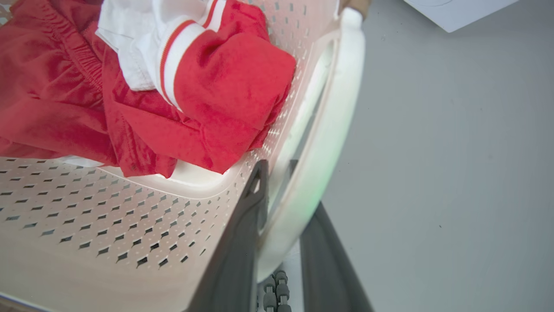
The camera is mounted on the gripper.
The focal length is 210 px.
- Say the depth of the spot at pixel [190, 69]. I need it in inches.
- Approx. 5.5 inches
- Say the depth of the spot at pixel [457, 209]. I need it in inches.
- Approx. 17.2 inches
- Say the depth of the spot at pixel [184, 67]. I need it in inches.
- Approx. 5.5 inches
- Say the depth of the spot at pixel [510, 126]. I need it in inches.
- Approx. 16.9 inches
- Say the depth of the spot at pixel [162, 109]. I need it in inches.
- Approx. 6.9 inches
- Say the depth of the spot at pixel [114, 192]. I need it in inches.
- Approx. 7.6 inches
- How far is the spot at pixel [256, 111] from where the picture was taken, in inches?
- Approx. 5.8 inches
